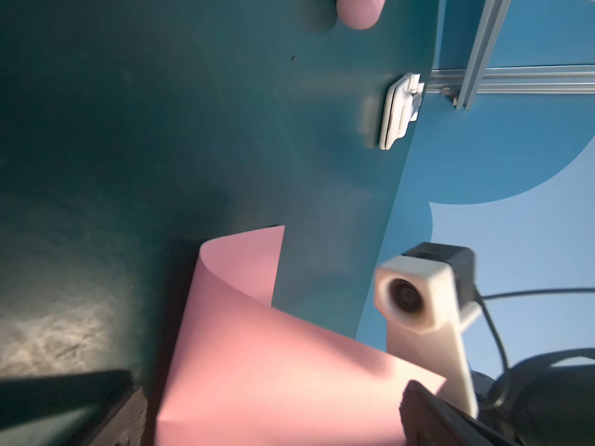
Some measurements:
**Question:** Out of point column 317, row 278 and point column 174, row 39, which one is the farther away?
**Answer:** It would be point column 317, row 278.

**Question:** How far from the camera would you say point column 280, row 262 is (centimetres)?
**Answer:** The depth is 17.2 cm.

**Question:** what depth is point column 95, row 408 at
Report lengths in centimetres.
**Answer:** About 7.4 cm.

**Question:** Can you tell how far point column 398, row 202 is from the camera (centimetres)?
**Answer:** Depth: 64.7 cm.

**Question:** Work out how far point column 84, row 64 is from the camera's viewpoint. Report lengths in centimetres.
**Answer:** About 5.9 cm.

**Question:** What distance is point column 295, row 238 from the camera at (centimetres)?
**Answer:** Approximately 18.6 cm.

